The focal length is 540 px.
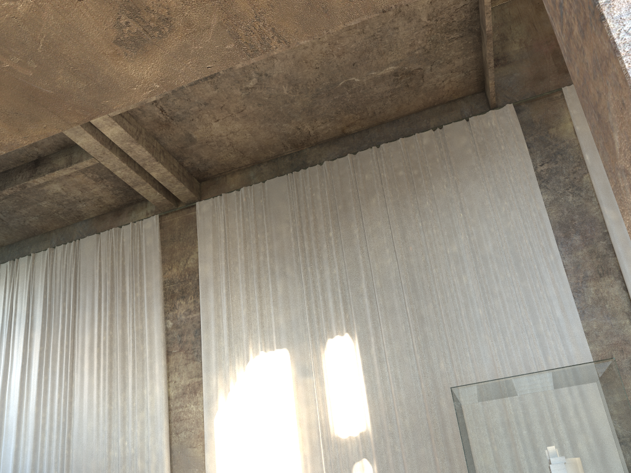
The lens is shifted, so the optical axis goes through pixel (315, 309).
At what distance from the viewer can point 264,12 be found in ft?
10.6

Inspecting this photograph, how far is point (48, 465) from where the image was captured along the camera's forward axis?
41.5ft

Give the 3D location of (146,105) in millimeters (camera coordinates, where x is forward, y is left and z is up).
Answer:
(11244, 3499, 4239)

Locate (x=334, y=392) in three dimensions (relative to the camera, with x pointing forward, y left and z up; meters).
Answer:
(10.85, -0.39, -1.66)

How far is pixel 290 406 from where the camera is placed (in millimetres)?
11084

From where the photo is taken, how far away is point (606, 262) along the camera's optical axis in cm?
1007

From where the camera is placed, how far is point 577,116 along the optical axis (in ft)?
35.9

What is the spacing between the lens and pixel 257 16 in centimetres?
324

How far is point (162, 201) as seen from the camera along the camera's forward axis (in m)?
13.6

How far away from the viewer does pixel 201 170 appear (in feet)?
44.3

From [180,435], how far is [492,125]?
31.2 ft

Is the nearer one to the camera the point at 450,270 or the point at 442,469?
the point at 442,469

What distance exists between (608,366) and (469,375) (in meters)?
44.4

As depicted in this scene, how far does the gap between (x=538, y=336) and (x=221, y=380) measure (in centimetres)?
652

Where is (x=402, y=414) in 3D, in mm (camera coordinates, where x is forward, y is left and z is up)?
(10264, -1653, -1993)

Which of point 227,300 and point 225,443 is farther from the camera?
point 227,300

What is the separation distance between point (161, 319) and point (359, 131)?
648 cm

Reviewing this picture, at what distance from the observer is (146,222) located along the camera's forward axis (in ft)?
45.6

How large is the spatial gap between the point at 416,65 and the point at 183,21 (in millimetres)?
9006

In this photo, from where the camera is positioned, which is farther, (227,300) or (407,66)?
(227,300)

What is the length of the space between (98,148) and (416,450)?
8957 millimetres

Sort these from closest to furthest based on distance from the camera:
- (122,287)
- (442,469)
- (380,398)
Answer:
(442,469)
(380,398)
(122,287)

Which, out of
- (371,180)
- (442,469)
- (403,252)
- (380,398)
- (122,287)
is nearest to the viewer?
(442,469)
